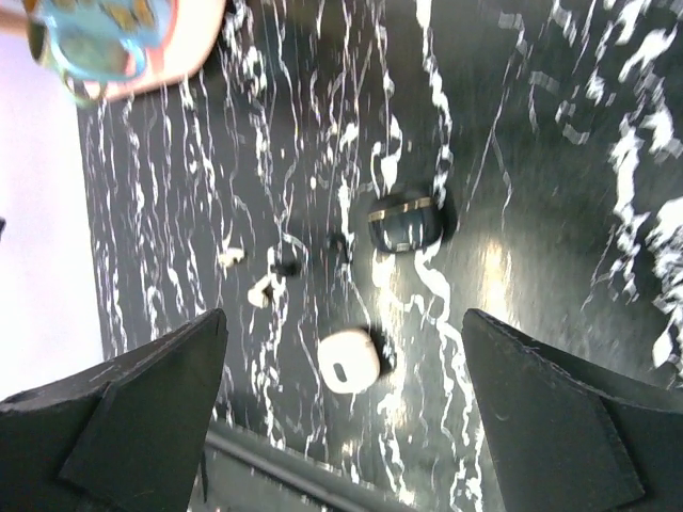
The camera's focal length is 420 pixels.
Operator: What is the current distance between the fingertips and the charging case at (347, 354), in inches? Just the number.
Robot: 6.9
